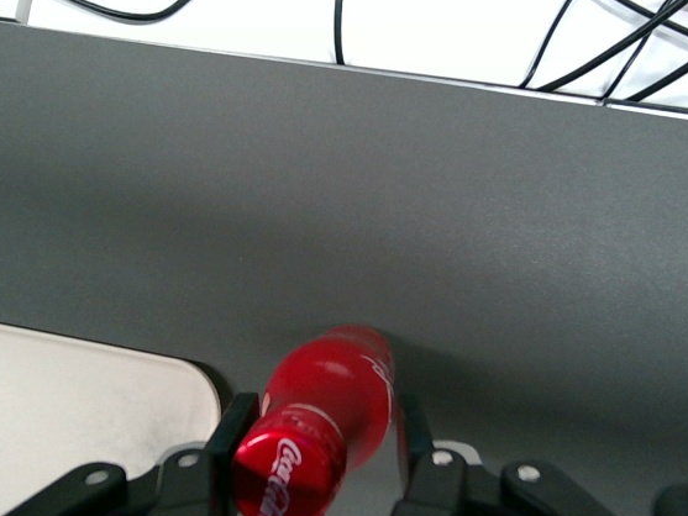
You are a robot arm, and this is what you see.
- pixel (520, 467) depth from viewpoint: 100 millimeters.
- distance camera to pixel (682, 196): 284 millimeters.
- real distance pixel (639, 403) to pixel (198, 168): 310 millimeters.
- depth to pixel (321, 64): 312 millimeters.
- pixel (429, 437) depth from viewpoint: 119 millimeters.
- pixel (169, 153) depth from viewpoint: 316 millimeters.
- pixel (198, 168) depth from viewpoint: 313 millimeters.
